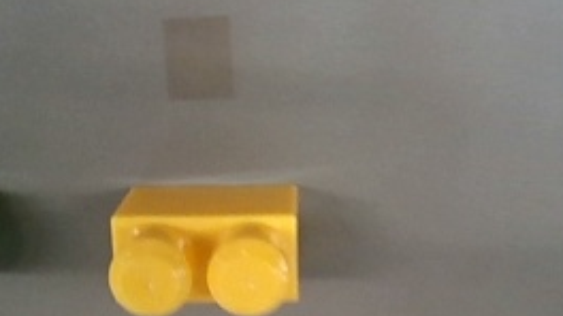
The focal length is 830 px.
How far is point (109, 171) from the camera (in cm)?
31.2
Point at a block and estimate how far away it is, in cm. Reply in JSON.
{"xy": [190, 244], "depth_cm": 27.9}
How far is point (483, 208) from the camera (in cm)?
31.6
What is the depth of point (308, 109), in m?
0.308
